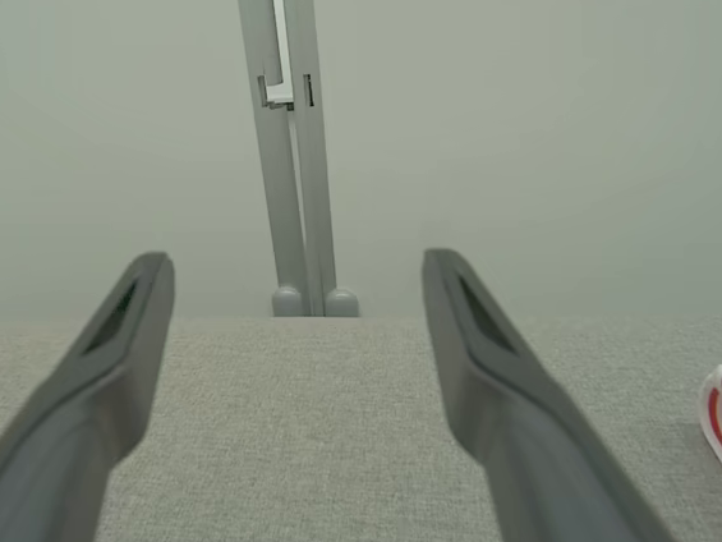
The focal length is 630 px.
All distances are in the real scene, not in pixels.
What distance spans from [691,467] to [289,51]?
0.525 m

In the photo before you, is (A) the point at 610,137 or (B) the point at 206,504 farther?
(A) the point at 610,137

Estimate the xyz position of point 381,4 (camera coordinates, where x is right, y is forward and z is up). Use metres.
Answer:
(0.021, 0.630, 0.273)

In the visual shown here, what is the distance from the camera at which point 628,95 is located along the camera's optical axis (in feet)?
2.136

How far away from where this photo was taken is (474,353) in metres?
0.088

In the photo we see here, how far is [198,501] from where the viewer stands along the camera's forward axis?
304mm

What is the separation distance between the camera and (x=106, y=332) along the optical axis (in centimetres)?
9.0

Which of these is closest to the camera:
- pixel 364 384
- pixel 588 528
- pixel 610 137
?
pixel 588 528

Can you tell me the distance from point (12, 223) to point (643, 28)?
30.53 inches

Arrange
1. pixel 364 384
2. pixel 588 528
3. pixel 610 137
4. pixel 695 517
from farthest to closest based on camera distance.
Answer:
1. pixel 610 137
2. pixel 364 384
3. pixel 695 517
4. pixel 588 528

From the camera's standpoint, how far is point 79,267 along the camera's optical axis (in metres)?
0.807

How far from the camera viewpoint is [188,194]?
75.0 cm

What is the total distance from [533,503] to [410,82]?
2.074 feet

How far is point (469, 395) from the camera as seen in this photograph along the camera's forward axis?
8.8 centimetres

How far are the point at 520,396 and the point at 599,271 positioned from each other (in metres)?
0.699

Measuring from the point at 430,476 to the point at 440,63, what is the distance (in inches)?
18.18

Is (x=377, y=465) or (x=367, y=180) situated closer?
(x=377, y=465)

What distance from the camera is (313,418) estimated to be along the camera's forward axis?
1.172 ft

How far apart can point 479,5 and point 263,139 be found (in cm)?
27.0

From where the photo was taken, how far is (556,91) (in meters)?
0.655

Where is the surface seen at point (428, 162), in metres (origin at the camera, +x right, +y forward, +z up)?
(0.073, 0.700, 0.119)

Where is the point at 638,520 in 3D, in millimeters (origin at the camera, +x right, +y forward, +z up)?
(27, 68, -24)

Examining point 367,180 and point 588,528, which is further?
point 367,180
